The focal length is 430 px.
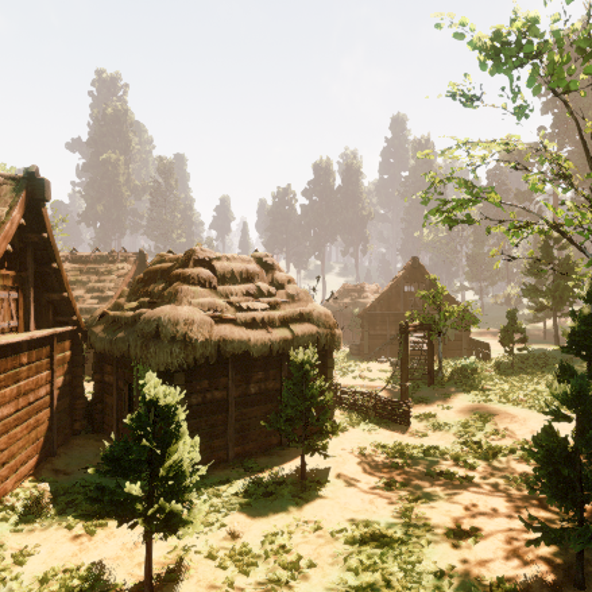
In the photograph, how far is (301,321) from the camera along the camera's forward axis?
14.6 metres

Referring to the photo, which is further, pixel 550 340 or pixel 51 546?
pixel 550 340

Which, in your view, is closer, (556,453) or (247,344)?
(556,453)

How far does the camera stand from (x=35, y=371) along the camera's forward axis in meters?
12.6

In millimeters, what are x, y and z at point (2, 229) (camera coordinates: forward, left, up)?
(10384, 6558, 1483)

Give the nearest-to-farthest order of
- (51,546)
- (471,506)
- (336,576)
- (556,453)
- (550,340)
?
(556,453)
(336,576)
(51,546)
(471,506)
(550,340)

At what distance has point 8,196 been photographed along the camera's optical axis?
11.2 meters

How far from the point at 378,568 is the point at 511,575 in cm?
242

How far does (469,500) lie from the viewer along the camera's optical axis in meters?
10.6

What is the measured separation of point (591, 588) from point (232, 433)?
30.8ft

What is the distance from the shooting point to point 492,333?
43773mm

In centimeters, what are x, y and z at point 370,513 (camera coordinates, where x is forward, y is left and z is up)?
(1007, -180, -514)

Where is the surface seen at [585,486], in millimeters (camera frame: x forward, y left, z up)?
(7331, -5249, -3436)

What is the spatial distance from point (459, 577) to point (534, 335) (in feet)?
140

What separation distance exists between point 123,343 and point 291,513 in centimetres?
665

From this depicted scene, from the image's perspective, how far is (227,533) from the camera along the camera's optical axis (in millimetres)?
9175

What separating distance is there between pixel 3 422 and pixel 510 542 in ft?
38.3

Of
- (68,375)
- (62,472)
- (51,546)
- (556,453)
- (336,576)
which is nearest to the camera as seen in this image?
(556,453)

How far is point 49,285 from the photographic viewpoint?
14.2 meters

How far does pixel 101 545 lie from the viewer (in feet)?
29.7

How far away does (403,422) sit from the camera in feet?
55.7

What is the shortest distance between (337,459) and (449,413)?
658 centimetres

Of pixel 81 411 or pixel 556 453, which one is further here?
pixel 81 411
